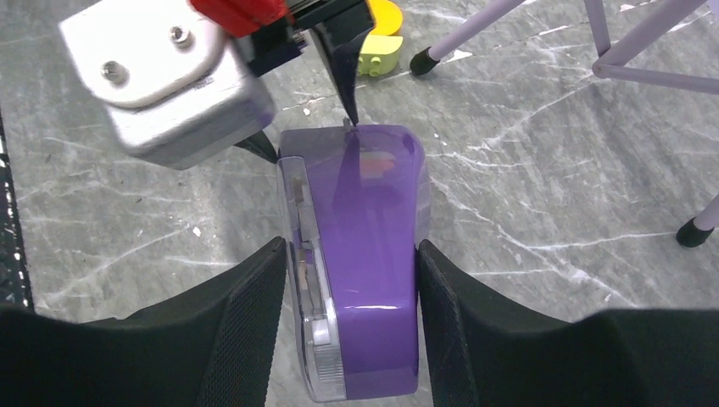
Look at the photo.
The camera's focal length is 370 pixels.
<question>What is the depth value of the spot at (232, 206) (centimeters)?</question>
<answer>31.5 centimeters</answer>
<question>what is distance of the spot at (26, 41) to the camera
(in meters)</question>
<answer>0.338 meters</answer>
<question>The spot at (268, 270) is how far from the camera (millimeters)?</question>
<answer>116 millimeters</answer>
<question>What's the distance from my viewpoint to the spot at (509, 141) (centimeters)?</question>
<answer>34.6 centimeters</answer>
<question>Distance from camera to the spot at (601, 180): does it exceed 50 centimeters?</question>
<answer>no</answer>
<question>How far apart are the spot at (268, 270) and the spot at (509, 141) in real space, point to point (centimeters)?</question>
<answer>29.4 centimeters</answer>
